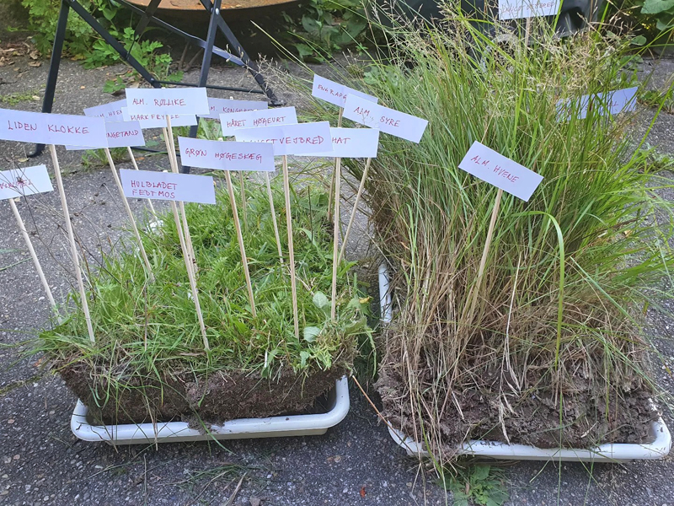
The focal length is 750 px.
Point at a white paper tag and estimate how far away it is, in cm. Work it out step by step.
Location: (226, 154)
Endpoints: (180, 151), (273, 158)
Size in pixels = sqrt((273 - 180)**2 + (158 - 151)**2) = 93 px
True size ~ 9.3 cm
Distance from the camera = focal length * true size / size in pixels = 750 * 9.3 / 93 = 75.0 cm
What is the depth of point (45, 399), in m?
0.93
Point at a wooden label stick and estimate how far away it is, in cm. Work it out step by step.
Location: (71, 242)
Endpoints: (50, 144), (93, 341)
Size in pixels = sqrt((93 - 50)**2 + (341 - 144)**2) = 202 px
True size ~ 20.4 cm
Distance from the camera = focal length * true size / size in pixels = 750 * 20.4 / 202 = 75.7 cm
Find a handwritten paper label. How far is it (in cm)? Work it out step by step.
Location: (291, 137)
Endpoints: (236, 136), (330, 139)
Size in pixels = sqrt((330 - 236)**2 + (139 - 136)**2) = 94 px
True size ~ 9.7 cm
Distance from the camera = focal length * true size / size in pixels = 750 * 9.7 / 94 = 77.4 cm
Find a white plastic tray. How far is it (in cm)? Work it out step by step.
Location: (216, 432)
Endpoints: (75, 434), (348, 411)
Size in pixels = sqrt((348 - 75)**2 + (434 - 411)**2) = 274 px
True size ~ 30.6 cm
Distance from the camera = focal length * true size / size in pixels = 750 * 30.6 / 274 = 83.8 cm
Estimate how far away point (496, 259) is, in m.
0.86
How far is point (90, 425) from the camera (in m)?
0.85
